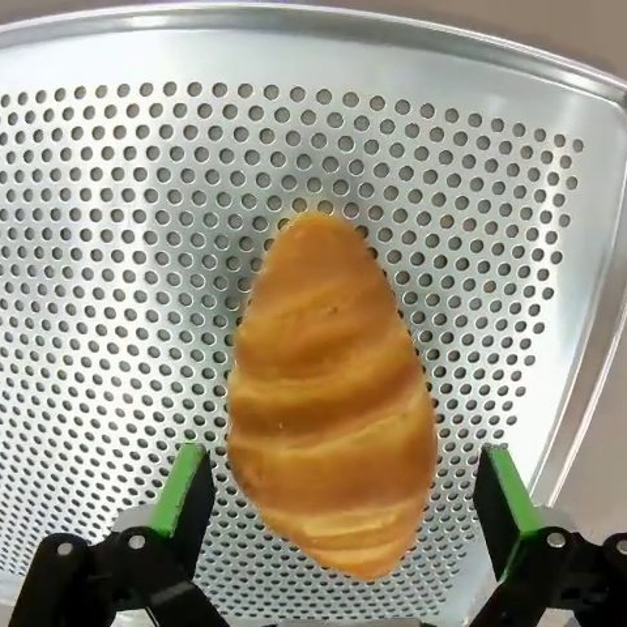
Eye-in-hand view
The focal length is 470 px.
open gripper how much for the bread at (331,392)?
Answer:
Best guess: 63 millimetres.
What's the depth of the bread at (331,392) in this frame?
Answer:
Maybe 128 millimetres.
